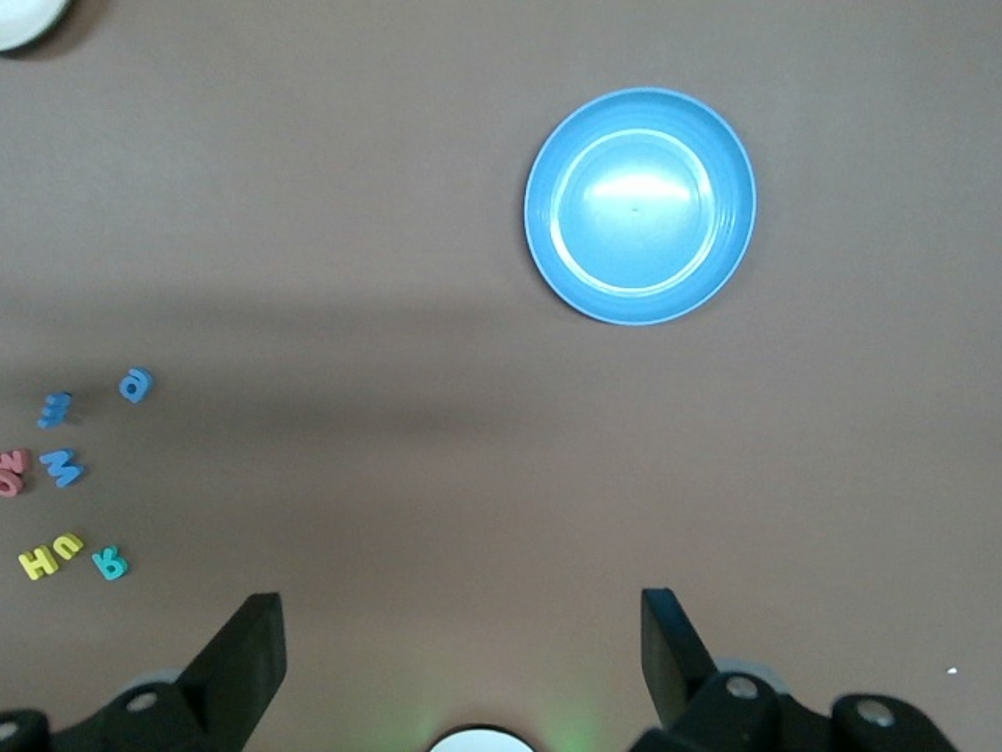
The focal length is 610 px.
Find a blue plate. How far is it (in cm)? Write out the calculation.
Position in the image: (642, 184)
Edge pixels: (640, 88), (640, 325)
Size in the image = 325 - 88 = 237 px
Physical size: about 19.7 cm
Depth = focal length * physical size / size in the image = 610 * 19.7 / 237 = 50.7 cm
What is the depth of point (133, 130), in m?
0.549
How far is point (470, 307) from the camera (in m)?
0.570
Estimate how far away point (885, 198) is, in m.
0.526
